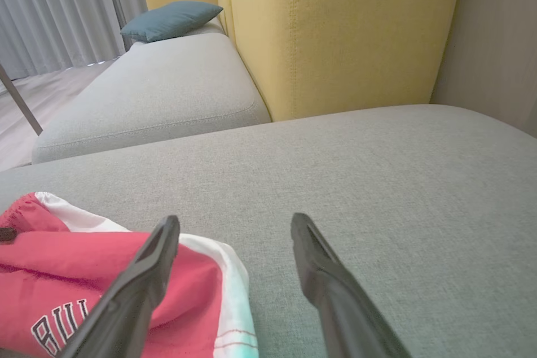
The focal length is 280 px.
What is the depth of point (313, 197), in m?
0.27
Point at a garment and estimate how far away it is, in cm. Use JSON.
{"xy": [6, 296], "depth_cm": 16.4}
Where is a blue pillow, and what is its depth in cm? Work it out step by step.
Position in the image: (166, 22)
Endpoints: (128, 36), (214, 5)
Size in pixels = sqrt((214 - 128)**2 + (36 - 5)**2) = 91 px
True size ~ 51.8 cm
Distance from the camera = focal length * true size / size in pixels = 280 * 51.8 / 91 = 159.4 cm
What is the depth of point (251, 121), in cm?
61.6
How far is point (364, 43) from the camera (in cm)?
46.4
